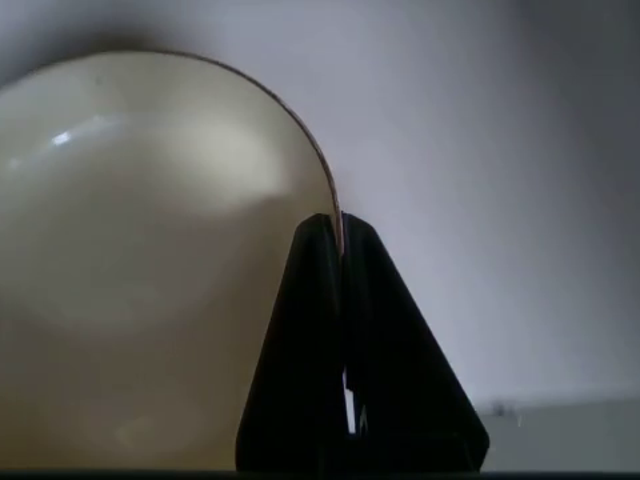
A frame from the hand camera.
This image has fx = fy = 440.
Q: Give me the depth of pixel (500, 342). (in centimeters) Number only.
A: 19.1
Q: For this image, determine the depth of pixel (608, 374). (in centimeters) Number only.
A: 19.0
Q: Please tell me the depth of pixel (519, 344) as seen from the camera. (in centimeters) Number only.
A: 19.1
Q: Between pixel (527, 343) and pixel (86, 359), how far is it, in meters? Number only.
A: 0.183
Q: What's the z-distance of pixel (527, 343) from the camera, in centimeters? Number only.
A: 19.2
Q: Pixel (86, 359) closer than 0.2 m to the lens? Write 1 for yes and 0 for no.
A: 1
